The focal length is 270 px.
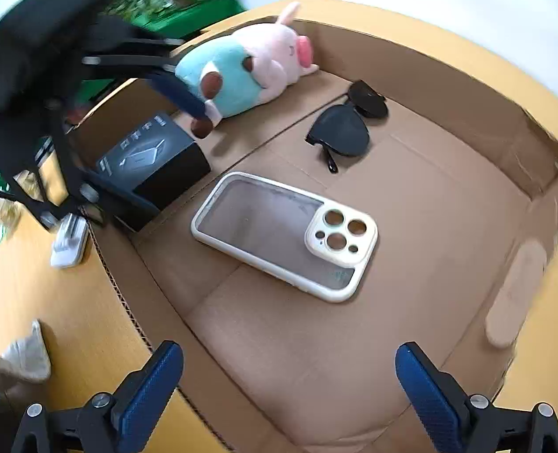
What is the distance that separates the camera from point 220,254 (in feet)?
0.75

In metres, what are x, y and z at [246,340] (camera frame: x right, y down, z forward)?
(-0.025, 0.085, 0.188)

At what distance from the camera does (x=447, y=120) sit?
0.850 ft

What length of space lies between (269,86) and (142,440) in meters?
0.32

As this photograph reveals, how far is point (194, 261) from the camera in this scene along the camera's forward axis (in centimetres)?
22.8

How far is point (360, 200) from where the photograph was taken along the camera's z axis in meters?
0.23

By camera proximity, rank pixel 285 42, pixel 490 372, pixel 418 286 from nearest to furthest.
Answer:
pixel 490 372, pixel 418 286, pixel 285 42

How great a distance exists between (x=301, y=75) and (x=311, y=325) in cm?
32.8

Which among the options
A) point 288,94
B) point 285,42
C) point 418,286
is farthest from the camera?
point 288,94

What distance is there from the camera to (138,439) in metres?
0.06

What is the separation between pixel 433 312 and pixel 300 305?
10.4 centimetres

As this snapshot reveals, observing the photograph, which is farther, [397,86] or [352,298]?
[397,86]

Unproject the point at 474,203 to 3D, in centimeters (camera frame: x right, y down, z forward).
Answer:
(18.7, -2.9, 21.3)

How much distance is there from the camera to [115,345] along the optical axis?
0.20 m

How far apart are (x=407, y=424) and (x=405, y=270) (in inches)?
4.62

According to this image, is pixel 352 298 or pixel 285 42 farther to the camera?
pixel 285 42

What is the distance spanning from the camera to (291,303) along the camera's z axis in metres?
0.20

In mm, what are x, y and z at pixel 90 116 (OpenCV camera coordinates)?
(-229, -144, 253)

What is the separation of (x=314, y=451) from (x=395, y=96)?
37.8 centimetres

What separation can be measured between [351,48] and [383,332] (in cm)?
33.0

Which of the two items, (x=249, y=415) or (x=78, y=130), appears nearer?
(x=249, y=415)

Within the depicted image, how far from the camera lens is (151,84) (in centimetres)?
16.9

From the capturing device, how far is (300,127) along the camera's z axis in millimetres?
289
